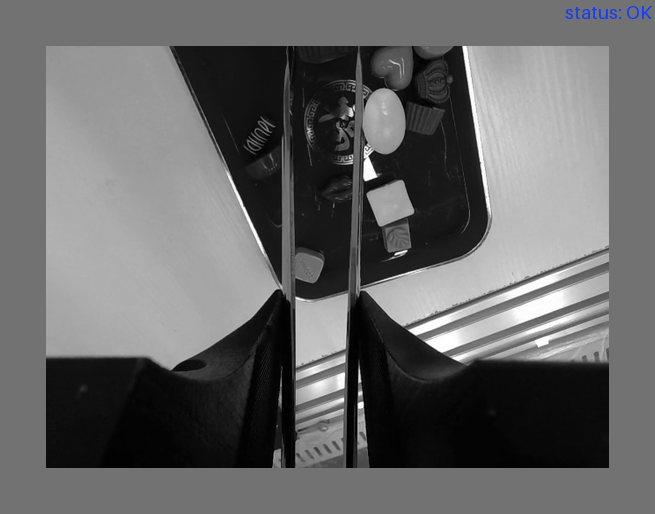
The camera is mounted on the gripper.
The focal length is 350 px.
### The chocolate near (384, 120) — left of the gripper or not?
no

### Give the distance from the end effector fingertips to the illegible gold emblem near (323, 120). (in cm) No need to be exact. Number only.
14

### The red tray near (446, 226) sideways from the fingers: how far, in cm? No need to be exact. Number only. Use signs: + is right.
10

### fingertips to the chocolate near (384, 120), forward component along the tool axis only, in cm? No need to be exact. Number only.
13

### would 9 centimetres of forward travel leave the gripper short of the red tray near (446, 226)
yes

